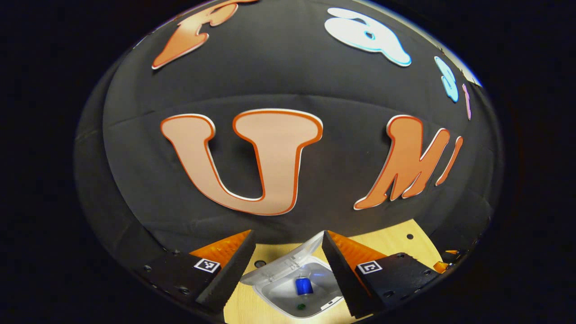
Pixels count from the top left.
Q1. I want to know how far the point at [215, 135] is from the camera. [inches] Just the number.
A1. 9.5

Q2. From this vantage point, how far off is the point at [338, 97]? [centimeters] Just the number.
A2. 21.2

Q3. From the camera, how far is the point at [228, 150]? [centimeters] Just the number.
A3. 26.1

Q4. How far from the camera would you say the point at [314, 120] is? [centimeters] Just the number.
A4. 20.3

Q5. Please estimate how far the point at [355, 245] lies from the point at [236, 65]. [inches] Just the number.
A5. 12.7

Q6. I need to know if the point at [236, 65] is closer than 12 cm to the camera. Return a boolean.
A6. False

